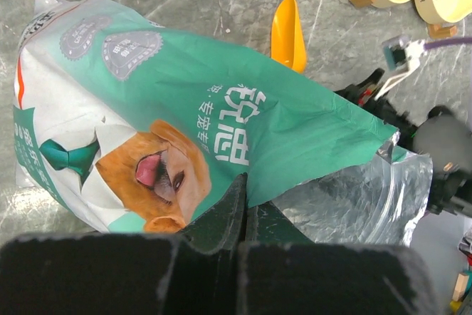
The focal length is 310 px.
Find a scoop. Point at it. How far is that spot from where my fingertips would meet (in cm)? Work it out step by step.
Where the fingertips would meet: at (251, 182), depth ≈ 14.9 cm
Scoop: at (288, 51), depth ≈ 47.6 cm
Forward = object depth - fingertip depth = 47.6 - 14.9 = 32.7 cm
Right of the fingertips ≈ 4.4 cm
Down from the fingertips ≈ -16.3 cm
Straight-line distance = √(forward² + right² + down²) = √(32.7² + 4.4² + (-16.3)²) = 36.8 cm
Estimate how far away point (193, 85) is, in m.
0.17
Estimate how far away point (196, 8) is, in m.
0.43
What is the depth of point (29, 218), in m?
0.38
